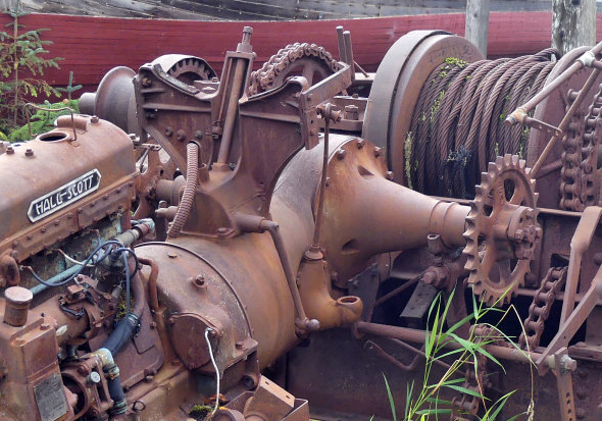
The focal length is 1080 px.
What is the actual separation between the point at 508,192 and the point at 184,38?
8348 millimetres

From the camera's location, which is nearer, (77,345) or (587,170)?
(77,345)

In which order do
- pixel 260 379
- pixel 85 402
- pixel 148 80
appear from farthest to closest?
pixel 148 80, pixel 260 379, pixel 85 402

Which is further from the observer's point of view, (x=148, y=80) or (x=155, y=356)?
(x=148, y=80)

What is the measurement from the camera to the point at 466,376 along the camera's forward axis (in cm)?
425

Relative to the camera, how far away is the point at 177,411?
11.5ft

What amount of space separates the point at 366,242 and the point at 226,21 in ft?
27.8

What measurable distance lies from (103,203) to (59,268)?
0.87 feet

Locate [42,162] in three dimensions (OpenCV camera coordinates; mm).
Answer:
(-769, -141, 3226)

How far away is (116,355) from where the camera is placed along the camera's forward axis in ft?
10.9

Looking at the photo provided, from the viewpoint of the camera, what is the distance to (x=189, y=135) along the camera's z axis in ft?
14.4

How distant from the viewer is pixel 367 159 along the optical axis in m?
4.52

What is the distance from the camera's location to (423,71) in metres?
5.05

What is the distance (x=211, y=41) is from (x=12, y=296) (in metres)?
9.83

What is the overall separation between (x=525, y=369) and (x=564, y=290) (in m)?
0.38

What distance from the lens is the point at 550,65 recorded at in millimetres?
4996

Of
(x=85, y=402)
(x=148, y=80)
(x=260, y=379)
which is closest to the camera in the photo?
(x=85, y=402)

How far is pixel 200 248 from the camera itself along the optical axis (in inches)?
151

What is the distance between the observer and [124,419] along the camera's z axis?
3.25 meters

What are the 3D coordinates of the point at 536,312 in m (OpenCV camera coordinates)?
(0.94, 0.41, 4.29)

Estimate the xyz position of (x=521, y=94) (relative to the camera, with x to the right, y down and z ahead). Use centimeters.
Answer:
(99, -52, 484)

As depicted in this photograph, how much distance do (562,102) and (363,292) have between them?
1.21 metres

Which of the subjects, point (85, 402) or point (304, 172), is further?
point (304, 172)
